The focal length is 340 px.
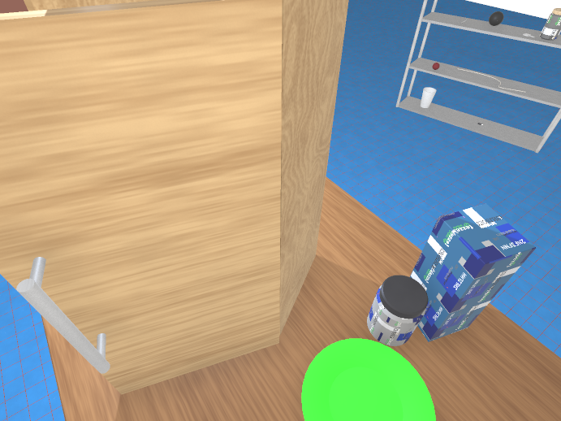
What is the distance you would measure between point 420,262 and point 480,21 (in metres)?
1.997

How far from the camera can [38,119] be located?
18.6cm

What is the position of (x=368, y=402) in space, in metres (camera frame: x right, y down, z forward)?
(0.115, 0.250, 0.436)

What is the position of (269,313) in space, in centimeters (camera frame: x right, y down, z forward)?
(-1.4, 13.0, 42.3)

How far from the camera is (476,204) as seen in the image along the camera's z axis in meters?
1.603

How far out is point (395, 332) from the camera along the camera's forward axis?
460mm

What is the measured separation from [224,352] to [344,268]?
251 millimetres

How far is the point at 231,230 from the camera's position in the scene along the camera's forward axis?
0.298 m

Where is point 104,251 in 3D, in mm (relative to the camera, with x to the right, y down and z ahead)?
(-141, 33, 266)

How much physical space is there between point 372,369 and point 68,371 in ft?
1.393

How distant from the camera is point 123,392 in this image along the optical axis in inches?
17.30

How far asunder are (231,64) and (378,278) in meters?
0.472

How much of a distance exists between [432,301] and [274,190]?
0.317 m

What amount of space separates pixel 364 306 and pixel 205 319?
0.892 feet

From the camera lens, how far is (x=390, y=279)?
0.464 m

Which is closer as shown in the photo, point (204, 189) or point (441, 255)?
point (204, 189)

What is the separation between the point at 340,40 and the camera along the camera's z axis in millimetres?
345

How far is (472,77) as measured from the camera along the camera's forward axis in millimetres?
1970

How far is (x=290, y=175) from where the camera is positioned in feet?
1.031
